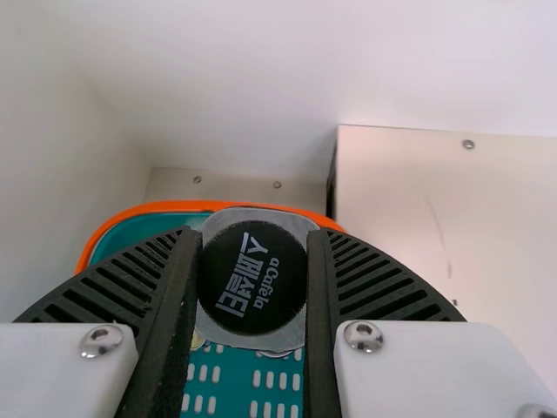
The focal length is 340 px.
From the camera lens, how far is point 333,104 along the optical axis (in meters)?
0.42

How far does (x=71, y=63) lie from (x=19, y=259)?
0.22 m

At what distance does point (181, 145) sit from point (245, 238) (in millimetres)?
444

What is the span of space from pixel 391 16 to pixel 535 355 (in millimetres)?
360

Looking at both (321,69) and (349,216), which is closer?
(321,69)

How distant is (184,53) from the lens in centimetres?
36.6

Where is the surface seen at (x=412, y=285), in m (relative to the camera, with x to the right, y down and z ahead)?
(0.035, 0.022, 0.089)

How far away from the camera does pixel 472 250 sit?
0.38 metres

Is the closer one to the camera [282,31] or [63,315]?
[63,315]

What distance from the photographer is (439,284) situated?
36.6 cm

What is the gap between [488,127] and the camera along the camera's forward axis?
0.43 metres

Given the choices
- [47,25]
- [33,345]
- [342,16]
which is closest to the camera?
[33,345]

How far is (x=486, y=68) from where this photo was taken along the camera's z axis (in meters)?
0.35

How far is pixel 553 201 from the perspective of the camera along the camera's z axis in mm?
402

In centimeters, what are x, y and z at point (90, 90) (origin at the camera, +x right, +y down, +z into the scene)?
(-23.4, -14.1, 41.9)

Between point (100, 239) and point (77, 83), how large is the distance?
0.20 m

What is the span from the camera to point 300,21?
1.059ft

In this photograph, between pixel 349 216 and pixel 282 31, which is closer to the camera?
pixel 282 31

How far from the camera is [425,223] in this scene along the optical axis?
39.5 cm

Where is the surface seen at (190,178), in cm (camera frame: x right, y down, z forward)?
(-15.3, -4.4, 58.6)

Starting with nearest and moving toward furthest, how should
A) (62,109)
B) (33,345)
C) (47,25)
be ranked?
(33,345), (47,25), (62,109)

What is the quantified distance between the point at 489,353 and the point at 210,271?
0.261ft

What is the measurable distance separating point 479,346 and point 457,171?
1.328 ft
